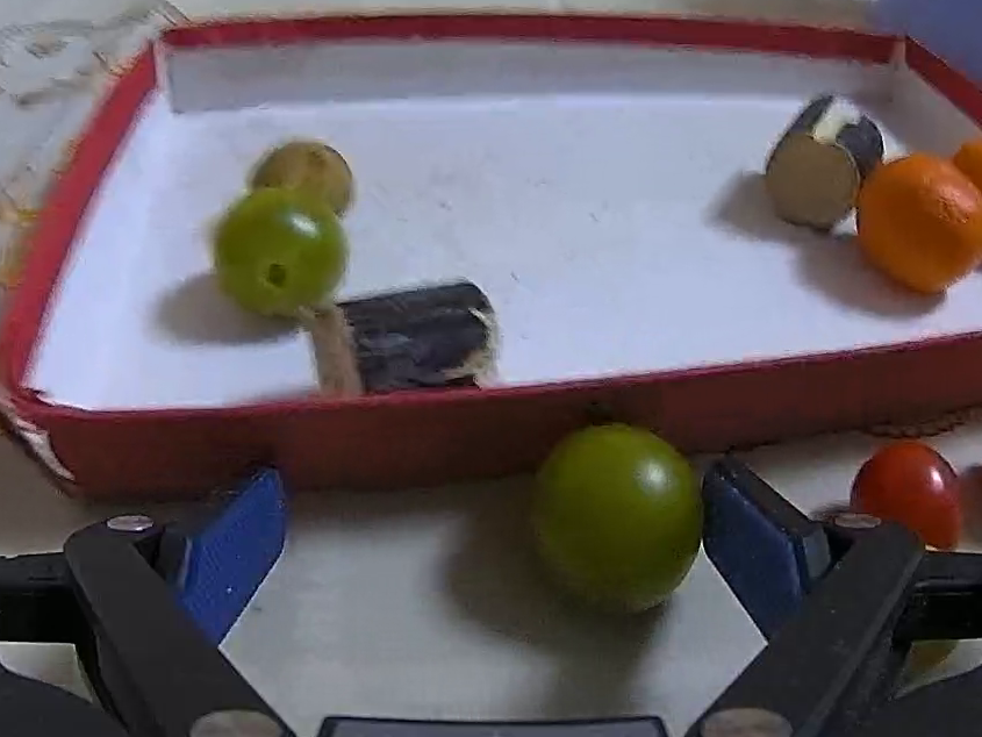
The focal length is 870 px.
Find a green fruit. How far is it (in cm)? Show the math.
Pixel: (614, 499)
Edge pixels: (532, 504), (701, 528)
Span in pixels = √((701 − 532)² + (528 − 504)²) = 171 px
Actual span ≈ 2.9 cm
Depth = focal length × actual span ÷ span in pixels = 870 × 2.9 ÷ 171 = 14.8 cm
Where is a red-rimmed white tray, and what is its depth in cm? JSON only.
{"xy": [574, 163], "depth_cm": 29.6}
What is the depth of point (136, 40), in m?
0.370
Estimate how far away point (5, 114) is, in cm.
31.3
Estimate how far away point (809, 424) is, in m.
0.190
